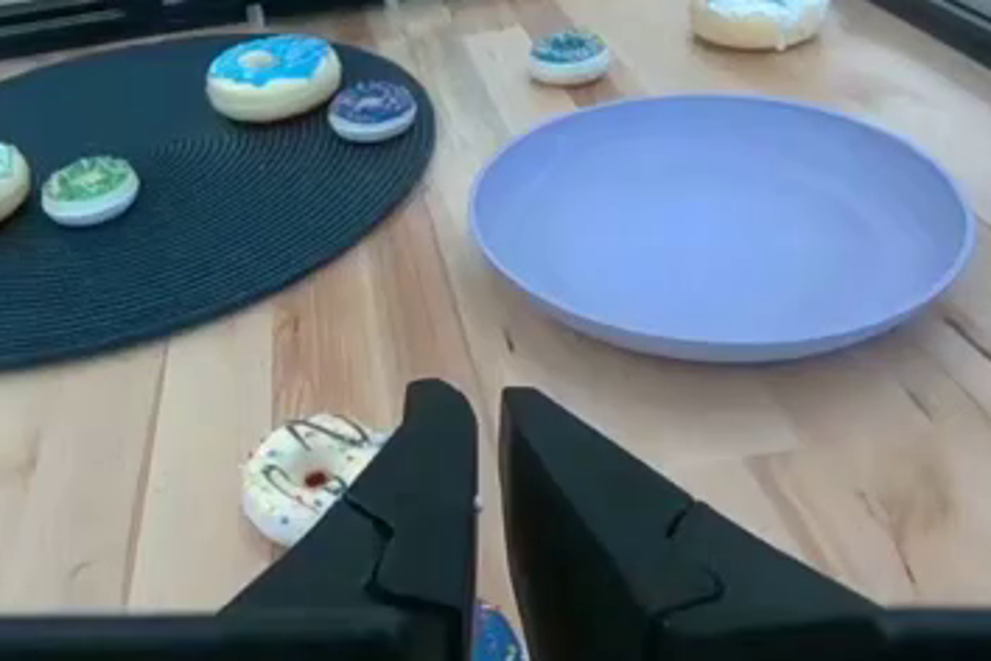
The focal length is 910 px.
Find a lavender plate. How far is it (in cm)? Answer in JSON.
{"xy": [726, 228], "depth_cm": 39.2}
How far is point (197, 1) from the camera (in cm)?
71.5
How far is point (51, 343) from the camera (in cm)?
38.2
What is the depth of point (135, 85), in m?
0.62
